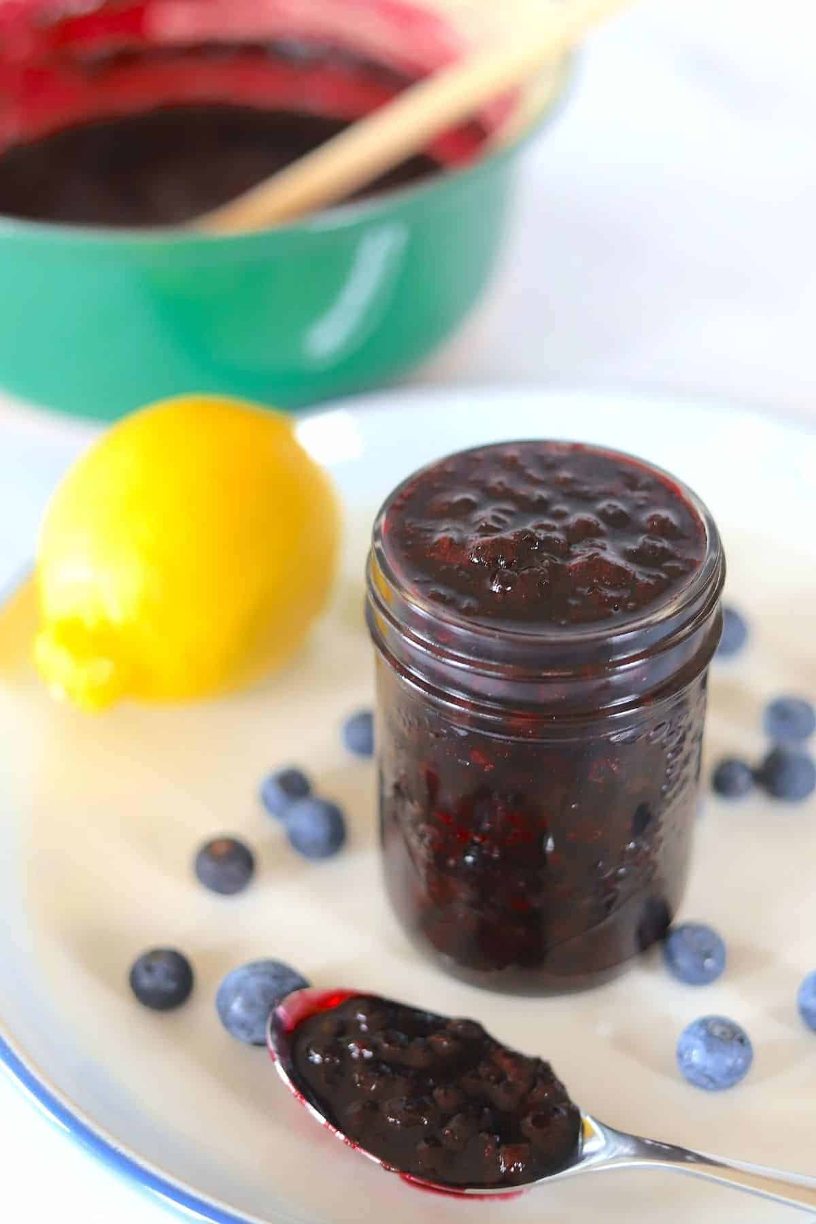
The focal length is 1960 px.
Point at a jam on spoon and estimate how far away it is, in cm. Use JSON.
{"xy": [427, 1092], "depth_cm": 37.7}
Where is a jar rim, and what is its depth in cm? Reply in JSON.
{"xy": [552, 636], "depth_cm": 35.6}
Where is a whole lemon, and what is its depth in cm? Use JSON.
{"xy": [181, 555], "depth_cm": 45.4}
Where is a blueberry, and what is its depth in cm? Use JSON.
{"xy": [255, 997], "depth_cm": 39.8}
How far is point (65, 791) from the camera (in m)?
0.46
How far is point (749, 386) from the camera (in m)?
0.62
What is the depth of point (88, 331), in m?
0.53
